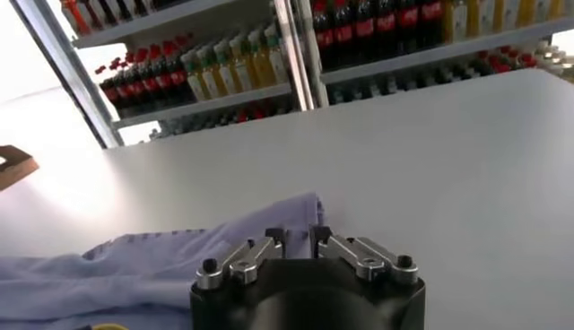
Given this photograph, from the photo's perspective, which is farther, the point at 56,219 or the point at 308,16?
the point at 308,16

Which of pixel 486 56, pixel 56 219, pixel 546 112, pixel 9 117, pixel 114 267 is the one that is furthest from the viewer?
pixel 9 117

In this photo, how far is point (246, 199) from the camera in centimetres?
42.0

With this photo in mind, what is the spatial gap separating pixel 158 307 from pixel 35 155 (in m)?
3.071

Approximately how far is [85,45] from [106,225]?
1147mm

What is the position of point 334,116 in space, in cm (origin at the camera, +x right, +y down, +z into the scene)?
(8.6, -10.1, 57.3)

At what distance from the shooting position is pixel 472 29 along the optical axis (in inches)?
37.74

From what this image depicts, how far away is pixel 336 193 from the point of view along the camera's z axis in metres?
0.378

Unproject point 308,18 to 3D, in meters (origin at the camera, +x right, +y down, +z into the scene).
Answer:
(0.061, -0.512, 1.010)

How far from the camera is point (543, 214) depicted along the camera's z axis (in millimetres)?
273

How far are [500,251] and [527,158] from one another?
6.04 inches

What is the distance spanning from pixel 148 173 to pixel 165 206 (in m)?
0.157

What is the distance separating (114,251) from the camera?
36.5cm

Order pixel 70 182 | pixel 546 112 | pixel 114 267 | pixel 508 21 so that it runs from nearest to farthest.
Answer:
pixel 114 267 → pixel 546 112 → pixel 70 182 → pixel 508 21

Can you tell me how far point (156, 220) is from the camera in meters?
0.436

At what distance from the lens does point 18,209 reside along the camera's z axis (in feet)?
1.986

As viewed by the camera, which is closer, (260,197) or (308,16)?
(260,197)

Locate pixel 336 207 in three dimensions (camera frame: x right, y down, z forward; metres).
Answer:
(0.056, 0.046, 0.356)

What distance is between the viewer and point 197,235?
355mm

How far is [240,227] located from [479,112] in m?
0.392

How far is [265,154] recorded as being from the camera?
0.518m

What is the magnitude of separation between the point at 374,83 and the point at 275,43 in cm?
44.9
